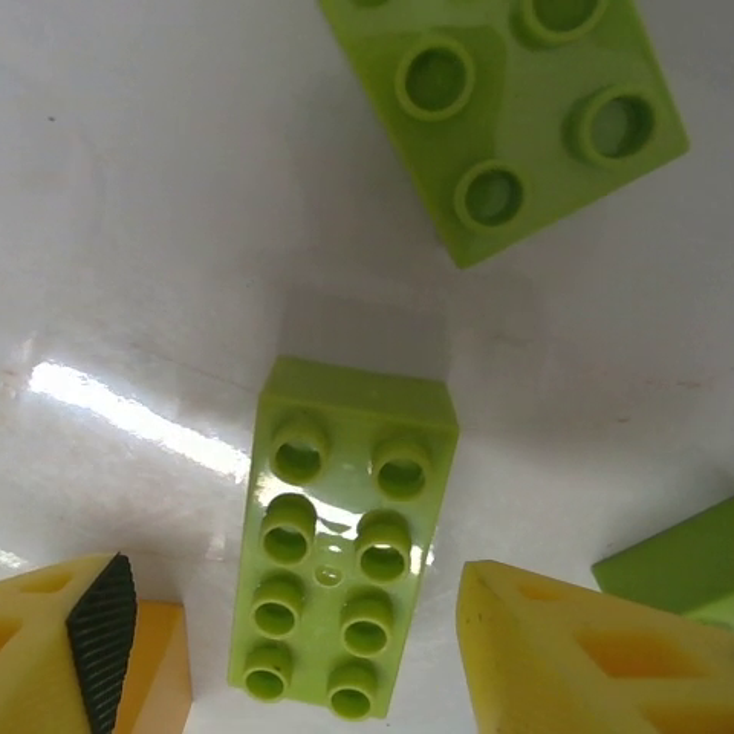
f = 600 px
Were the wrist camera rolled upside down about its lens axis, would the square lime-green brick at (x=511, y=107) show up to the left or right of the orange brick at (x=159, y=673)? left
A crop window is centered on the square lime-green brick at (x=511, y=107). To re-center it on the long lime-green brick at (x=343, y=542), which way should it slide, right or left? left
